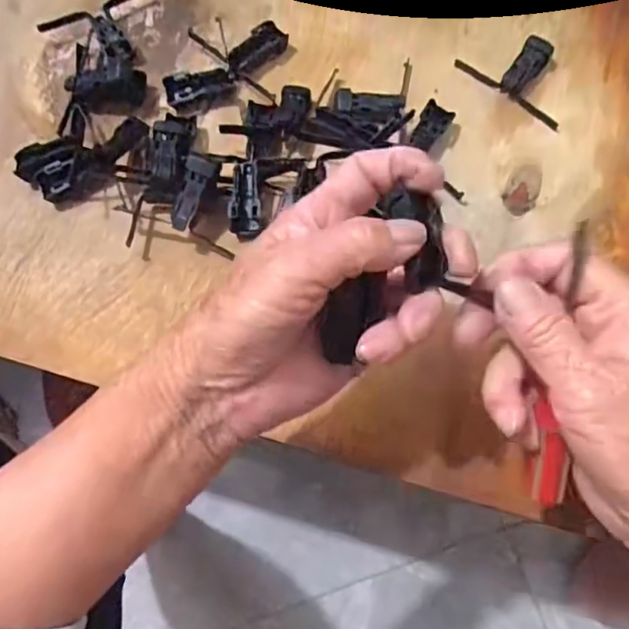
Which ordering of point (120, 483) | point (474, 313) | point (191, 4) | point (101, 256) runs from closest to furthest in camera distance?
point (120, 483) < point (474, 313) < point (101, 256) < point (191, 4)

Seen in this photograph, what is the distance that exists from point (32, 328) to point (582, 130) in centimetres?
38.7

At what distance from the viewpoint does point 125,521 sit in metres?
0.22

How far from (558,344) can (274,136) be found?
9.53 inches

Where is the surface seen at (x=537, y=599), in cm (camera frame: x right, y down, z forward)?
(25.0, 32.0, 64.4)

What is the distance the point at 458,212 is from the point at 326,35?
0.17 metres

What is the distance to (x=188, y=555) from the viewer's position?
2.105 feet

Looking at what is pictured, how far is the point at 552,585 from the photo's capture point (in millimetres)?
645

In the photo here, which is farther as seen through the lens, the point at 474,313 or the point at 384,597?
the point at 384,597

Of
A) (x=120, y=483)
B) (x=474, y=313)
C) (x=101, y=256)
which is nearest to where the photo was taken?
(x=120, y=483)

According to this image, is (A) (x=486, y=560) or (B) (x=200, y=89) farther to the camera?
(A) (x=486, y=560)

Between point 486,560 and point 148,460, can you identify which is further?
point 486,560

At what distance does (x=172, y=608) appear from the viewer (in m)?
0.64

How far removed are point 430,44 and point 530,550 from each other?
0.55 meters

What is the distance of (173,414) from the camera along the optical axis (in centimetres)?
22.4

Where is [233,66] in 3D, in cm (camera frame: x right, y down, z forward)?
(-5.6, -17.3, 39.9)

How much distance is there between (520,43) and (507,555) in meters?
0.53

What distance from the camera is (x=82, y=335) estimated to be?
0.36m

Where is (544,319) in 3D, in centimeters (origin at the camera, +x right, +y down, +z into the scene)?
(8.9, 0.2, 22.3)

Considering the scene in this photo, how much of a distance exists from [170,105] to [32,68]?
10.9cm

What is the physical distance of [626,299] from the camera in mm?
221

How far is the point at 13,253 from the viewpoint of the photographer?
374mm

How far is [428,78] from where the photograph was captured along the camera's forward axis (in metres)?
0.41
